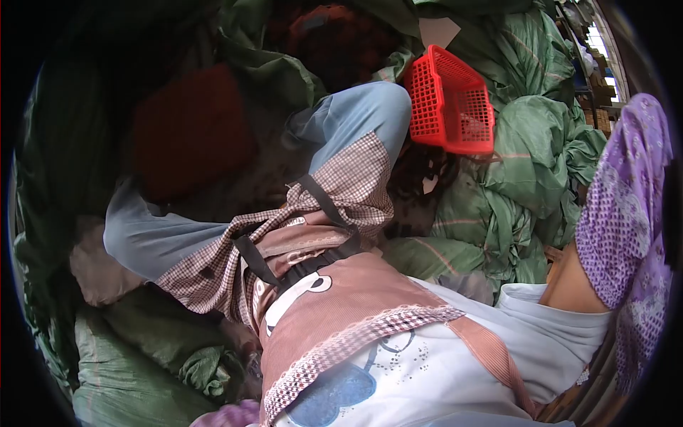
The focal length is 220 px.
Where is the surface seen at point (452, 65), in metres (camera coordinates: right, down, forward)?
(0.432, -0.605, 0.653)

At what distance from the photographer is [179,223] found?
33.0 centimetres

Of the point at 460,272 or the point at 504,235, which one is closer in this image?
the point at 460,272

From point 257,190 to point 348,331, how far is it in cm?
64.2

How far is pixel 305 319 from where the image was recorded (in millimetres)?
191

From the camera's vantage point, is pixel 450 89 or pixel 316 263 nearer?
pixel 316 263

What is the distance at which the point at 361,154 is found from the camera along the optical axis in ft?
1.221

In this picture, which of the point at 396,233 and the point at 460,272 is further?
the point at 396,233

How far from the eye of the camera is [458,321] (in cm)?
14.5

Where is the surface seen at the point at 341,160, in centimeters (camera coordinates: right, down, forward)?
(-0.6, -9.5, 37.9)

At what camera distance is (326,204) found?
362 millimetres

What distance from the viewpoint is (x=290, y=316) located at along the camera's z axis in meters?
0.208

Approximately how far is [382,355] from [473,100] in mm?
1155

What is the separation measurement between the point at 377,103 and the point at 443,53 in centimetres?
50.2

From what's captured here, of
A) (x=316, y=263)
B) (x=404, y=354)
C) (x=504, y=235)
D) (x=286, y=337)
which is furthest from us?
(x=504, y=235)

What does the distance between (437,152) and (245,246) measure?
921 mm

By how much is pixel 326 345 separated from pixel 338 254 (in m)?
0.197

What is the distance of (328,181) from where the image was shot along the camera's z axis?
39.0 cm

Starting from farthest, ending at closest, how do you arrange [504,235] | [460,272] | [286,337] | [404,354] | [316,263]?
[504,235] > [460,272] > [316,263] > [286,337] > [404,354]

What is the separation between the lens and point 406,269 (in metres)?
0.770

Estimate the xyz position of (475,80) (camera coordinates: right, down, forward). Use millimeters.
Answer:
(615, -633, 752)

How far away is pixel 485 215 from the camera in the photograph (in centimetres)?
86.6

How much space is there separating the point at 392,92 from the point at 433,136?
0.974 ft
